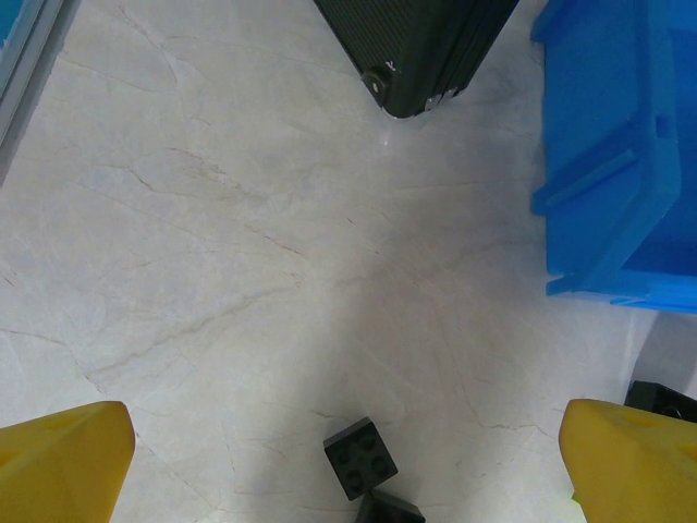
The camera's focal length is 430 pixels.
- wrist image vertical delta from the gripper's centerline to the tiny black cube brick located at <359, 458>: 131 millimetres down.
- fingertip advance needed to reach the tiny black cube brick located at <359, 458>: 99 millimetres.
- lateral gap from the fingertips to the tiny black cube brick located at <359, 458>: 9 millimetres right.
